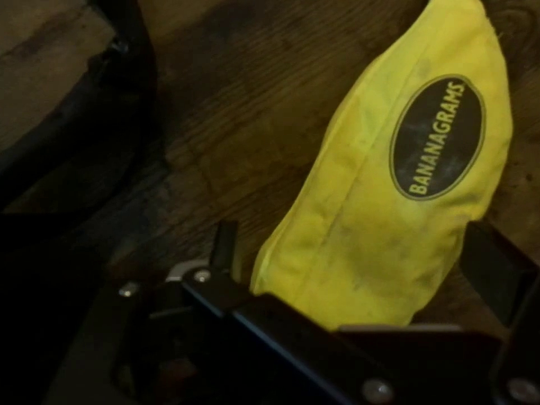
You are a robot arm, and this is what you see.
> Where would the dark label be in the camera's coordinate system (x right, y down, z forward)? Give x, y, z in mm.
(66, -30, 169)
> Tell me the coordinates of the yellow pouch in the camera's frame of reference, where the axes are x right, y down, z forward, in mm.
(36, 21, 179)
